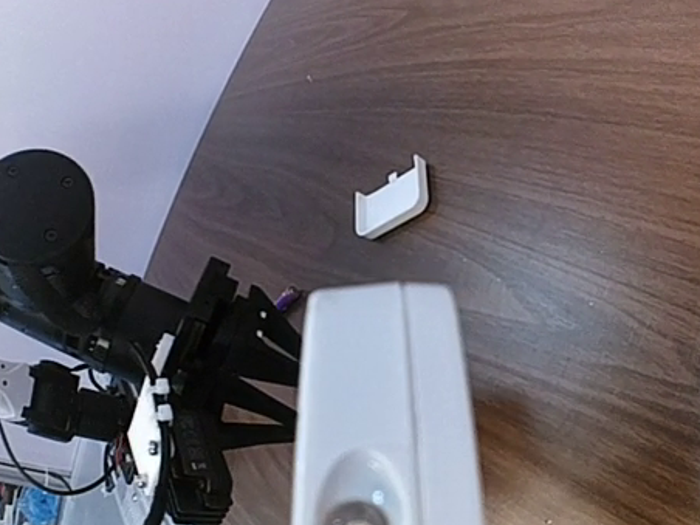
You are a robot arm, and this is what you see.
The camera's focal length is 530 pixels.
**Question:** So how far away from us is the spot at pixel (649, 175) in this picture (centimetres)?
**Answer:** 20.3 centimetres

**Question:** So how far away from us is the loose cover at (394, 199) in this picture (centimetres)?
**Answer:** 32.9 centimetres

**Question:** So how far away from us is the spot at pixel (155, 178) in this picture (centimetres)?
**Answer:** 75.0 centimetres

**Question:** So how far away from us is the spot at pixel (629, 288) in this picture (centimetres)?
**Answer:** 19.6 centimetres

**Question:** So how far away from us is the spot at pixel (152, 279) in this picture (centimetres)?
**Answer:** 69.6 centimetres

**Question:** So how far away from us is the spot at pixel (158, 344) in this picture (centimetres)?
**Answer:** 25.7 centimetres

